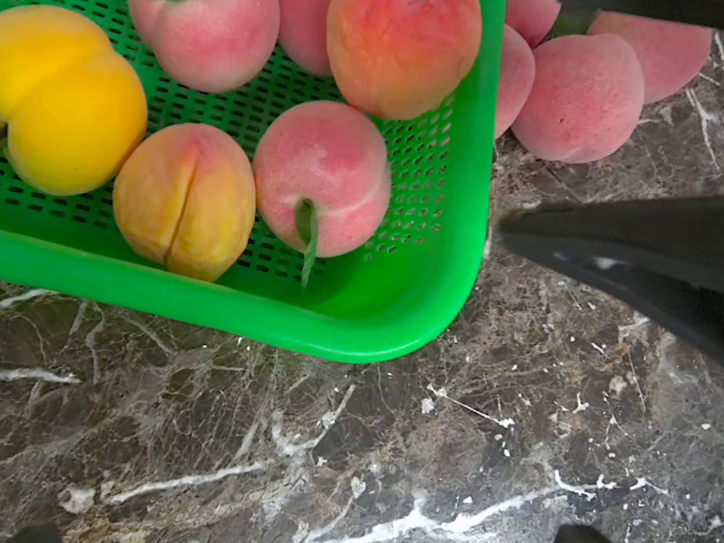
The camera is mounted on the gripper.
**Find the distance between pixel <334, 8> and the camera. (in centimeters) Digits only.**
23.1

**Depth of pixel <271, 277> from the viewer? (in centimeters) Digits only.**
29.9

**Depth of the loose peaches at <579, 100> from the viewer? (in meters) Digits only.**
0.327

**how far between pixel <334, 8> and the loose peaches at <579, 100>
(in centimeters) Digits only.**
17.4

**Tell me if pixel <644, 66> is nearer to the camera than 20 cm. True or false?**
False

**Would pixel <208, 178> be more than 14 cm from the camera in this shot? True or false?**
True

